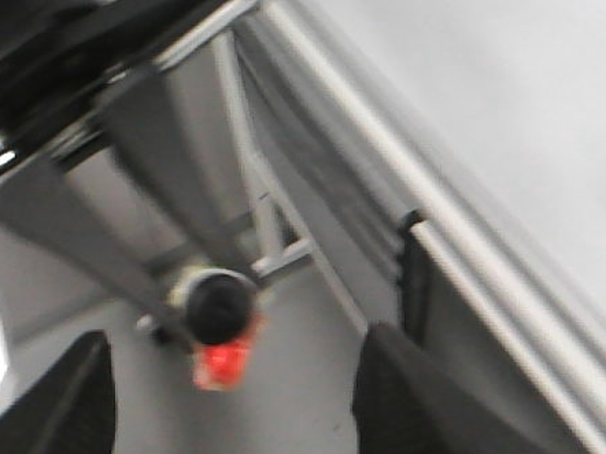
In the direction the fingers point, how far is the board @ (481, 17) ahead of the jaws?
0.226 metres

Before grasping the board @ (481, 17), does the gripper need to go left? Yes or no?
no

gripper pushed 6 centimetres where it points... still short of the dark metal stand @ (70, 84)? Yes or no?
yes

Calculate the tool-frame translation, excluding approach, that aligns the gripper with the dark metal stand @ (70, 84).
left 0.047 metres and up 0.034 metres

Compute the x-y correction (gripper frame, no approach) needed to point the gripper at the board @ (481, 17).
right 0.116 metres and up 0.037 metres

